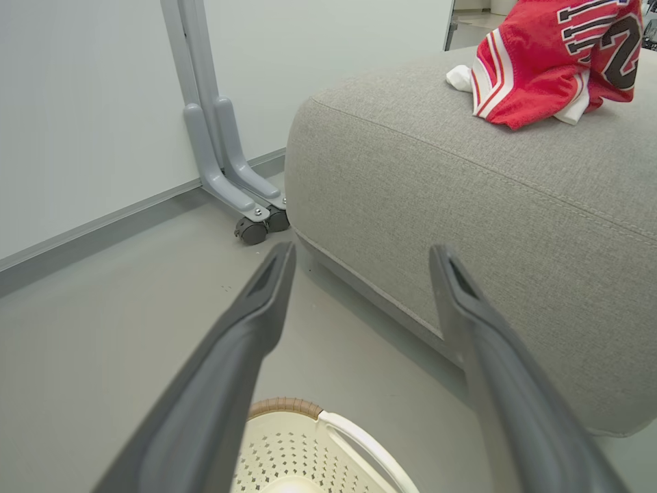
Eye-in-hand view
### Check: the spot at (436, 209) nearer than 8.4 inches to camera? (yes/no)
No.

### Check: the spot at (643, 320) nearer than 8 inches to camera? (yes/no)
No.

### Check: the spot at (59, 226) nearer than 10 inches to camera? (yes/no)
No.

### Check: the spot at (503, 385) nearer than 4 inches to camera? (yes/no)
Yes.

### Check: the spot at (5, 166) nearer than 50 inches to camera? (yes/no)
Yes.

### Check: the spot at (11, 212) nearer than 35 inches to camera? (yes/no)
Yes.

